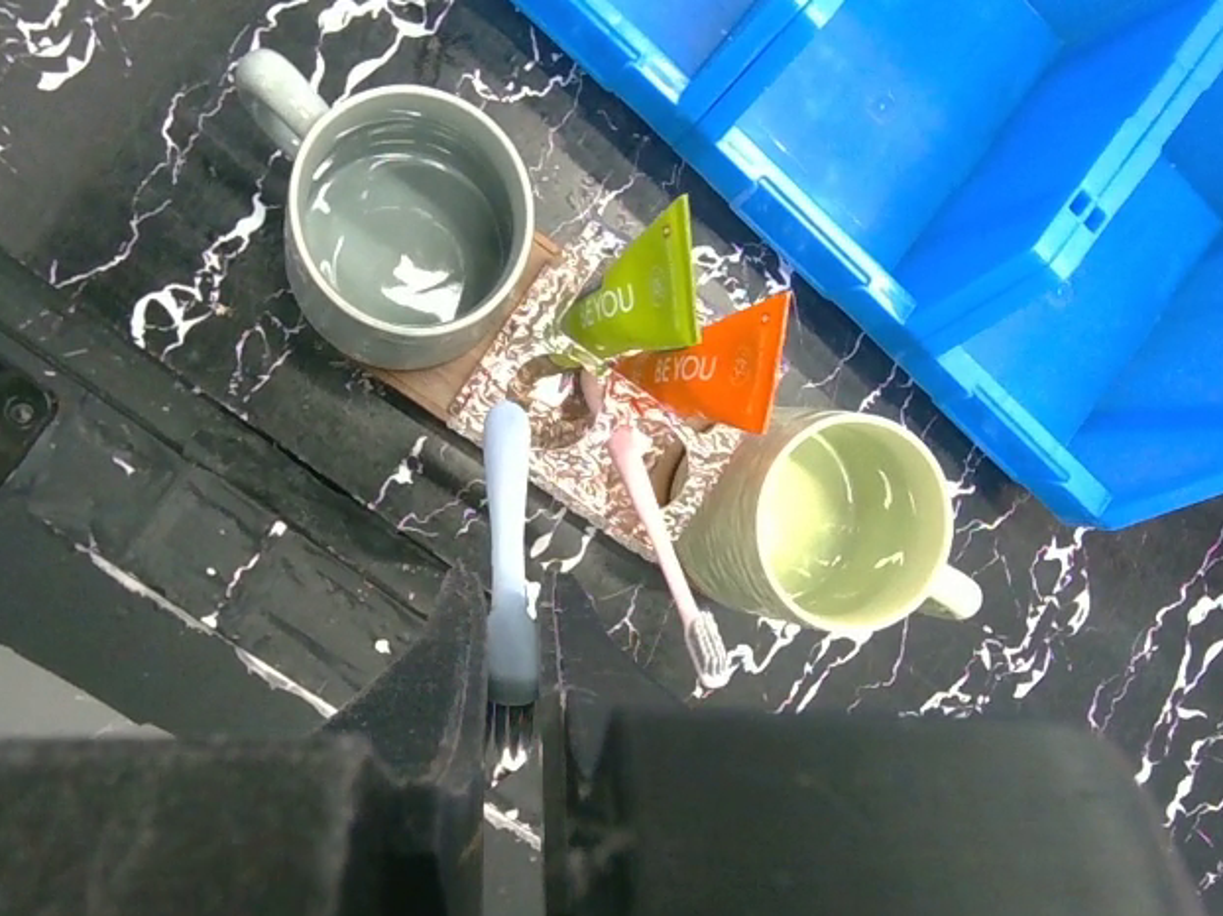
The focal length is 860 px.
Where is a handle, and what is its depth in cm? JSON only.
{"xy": [272, 89], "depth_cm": 30.5}
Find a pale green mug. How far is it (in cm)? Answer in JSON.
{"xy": [816, 539], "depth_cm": 42.7}
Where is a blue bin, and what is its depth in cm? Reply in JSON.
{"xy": [1048, 177], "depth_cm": 39.5}
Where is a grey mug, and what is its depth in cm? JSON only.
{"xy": [411, 230], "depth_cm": 38.6}
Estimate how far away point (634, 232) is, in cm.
44.3
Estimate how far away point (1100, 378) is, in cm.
50.1
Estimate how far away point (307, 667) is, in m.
0.421
